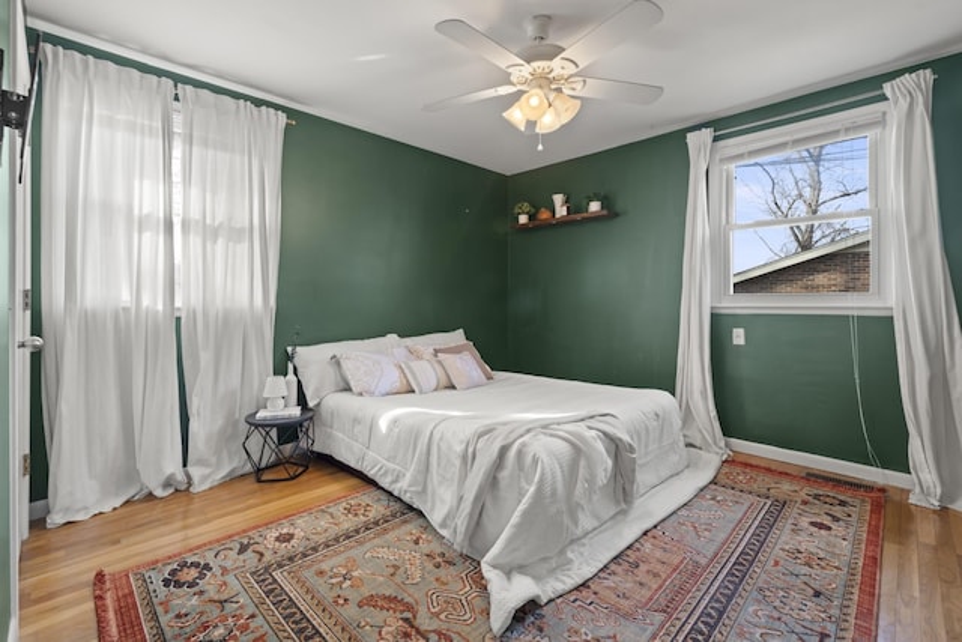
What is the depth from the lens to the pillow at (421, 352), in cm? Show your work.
Edges: (406, 352), (435, 351)
Actual size across the view ≈ 22.4 cm
Apparent size = √((435 - 406)² + (352 - 351)²) = 29 px
Focal length ≈ 460 px
Depth = focal length · actual size / apparent size = 460 · 22.4 / 29 = 355.3 cm
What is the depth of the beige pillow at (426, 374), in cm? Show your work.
Edges: (401, 363), (451, 387)
Actual size across the view ≈ 40.0 cm
Apparent size = √((451 - 401)² + (387 - 363)²) = 55 px
Depth = focal length · actual size / apparent size = 460 · 40.0 / 55 = 334.5 cm
